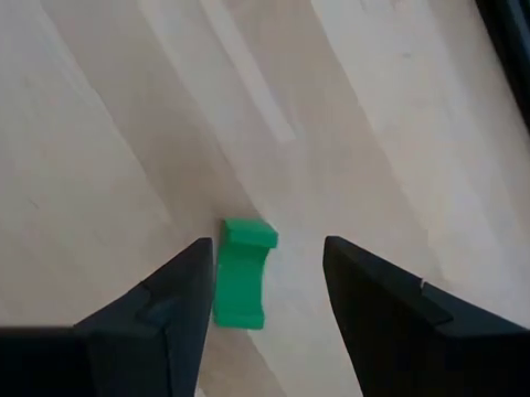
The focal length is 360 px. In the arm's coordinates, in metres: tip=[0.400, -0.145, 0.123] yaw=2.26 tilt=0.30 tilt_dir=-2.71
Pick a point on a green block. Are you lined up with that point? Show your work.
Green block: pixel (250, 236)
Going straight down, the gripper lands at: (233, 215)
Offset right in the image ≈ 0.008 m
Offset up in the image ≈ -0.011 m
Image right, in the arm's axes = (cos(yaw), sin(yaw)) = (cos(2.26), sin(2.26)) = (-0.636, 0.772)
Image up, in the arm's axes = (-sin(yaw), cos(yaw)) = (-0.772, -0.636)
Move = offset right × image right + offset up × image up = 0.008 × (-0.636, 0.772) + (-0.011) × (-0.772, -0.636) = (0.003, 0.013) m
Goal = tip + move = (0.400, -0.145) + (0.003, 0.013) = (0.403, -0.132) m
Distance to move = √(0.003² + 0.013²) = 0.013 m
Lined up (within 0.02 m)? 0.013 < 0.02, so yes
